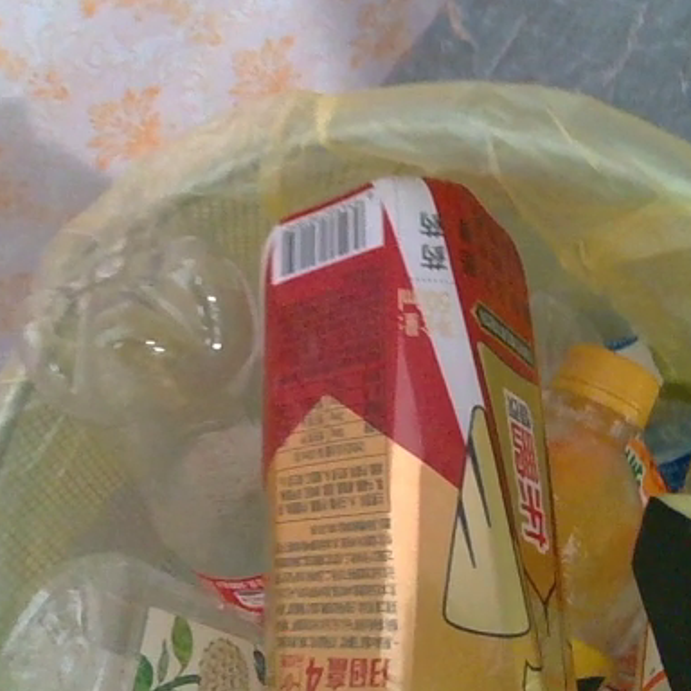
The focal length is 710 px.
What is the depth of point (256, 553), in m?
0.237
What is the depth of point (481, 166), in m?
0.165
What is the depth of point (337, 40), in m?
0.465
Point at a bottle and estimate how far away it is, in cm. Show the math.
Position in the image: (600, 400)
Opposite edges: (585, 641), (604, 348)
Size in pixels = √((604 − 585)² + (641 − 348)²) = 294 px
True size ≈ 8.2 cm
Distance = focal length × true size / size in pixels = 710 × 8.2 / 294 = 19.8 cm
